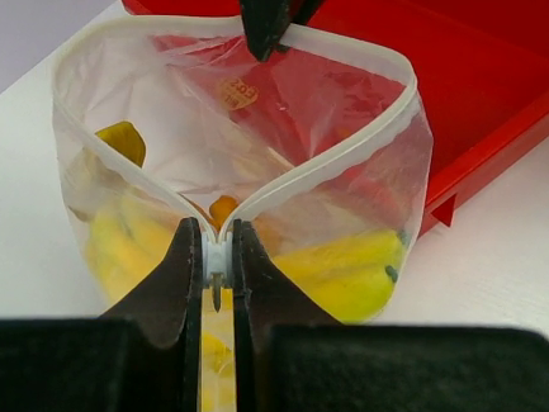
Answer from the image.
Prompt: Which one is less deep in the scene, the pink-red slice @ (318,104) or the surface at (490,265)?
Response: The closer one is the pink-red slice @ (318,104).

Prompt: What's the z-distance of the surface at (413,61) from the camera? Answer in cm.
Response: The camera is 51.0 centimeters from the surface at (413,61).

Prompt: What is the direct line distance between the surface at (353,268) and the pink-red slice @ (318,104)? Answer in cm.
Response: Close to 10.0 centimeters.

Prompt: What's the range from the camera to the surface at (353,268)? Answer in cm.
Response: About 21.5 centimeters from the camera.

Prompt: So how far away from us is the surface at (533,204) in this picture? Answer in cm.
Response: Somewhere near 39.5 centimeters.

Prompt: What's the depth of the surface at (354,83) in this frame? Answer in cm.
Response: 25.1 centimeters or so.

